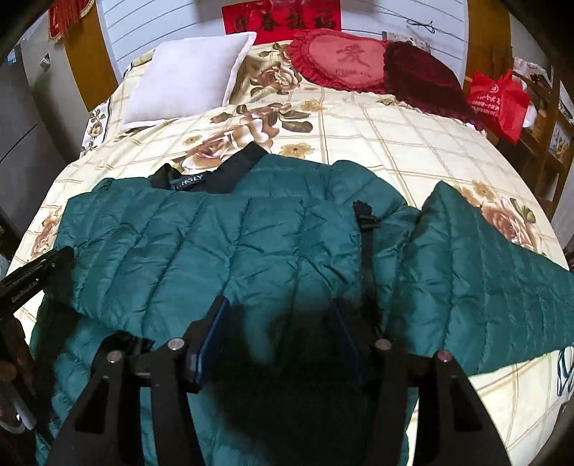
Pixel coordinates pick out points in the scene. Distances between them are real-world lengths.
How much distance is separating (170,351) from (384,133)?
43.4 centimetres

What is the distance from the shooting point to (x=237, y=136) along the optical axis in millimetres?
363

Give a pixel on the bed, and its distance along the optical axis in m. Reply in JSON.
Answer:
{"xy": [413, 143], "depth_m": 0.312}

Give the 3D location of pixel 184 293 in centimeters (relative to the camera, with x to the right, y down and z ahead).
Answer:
(-6.6, 3.4, 14.3)

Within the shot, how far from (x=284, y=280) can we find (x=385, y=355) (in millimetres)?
87

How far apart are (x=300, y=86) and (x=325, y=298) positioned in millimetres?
821

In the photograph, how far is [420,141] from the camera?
318mm

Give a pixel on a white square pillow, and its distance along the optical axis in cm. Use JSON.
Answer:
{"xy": [190, 77], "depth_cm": 47.9}

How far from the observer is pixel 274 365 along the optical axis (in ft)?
0.38

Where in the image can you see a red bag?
(499, 102)

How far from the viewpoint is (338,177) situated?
0.21 metres

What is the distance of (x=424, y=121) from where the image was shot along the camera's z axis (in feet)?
1.25

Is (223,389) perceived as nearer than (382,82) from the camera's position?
Yes

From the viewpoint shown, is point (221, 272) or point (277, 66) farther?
point (277, 66)

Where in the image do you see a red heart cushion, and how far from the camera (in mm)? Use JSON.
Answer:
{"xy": [341, 61], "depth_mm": 574}

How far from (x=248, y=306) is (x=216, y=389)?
59 mm

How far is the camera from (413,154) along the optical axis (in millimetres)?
292

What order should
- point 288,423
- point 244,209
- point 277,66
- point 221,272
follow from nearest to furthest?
1. point 288,423
2. point 221,272
3. point 244,209
4. point 277,66

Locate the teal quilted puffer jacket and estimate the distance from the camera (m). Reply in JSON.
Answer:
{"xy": [222, 244], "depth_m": 0.165}

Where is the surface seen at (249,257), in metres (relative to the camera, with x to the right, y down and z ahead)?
(-0.020, 0.009, 0.157)

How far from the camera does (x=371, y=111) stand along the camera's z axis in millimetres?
404

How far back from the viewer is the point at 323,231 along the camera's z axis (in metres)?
0.15
